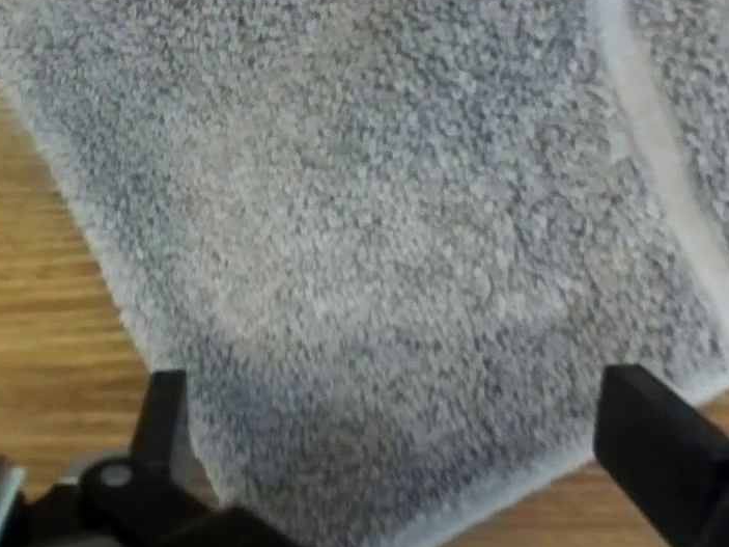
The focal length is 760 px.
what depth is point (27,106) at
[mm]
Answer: 199 mm
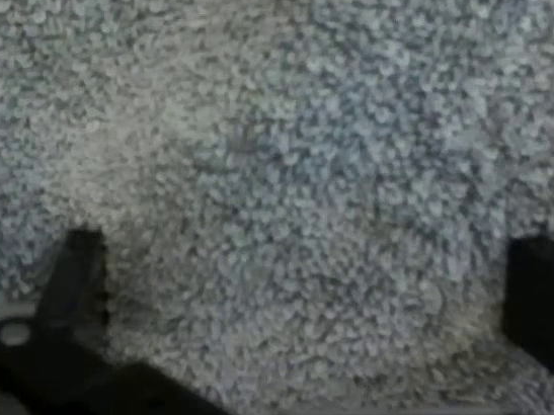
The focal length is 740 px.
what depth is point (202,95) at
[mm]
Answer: 149 mm
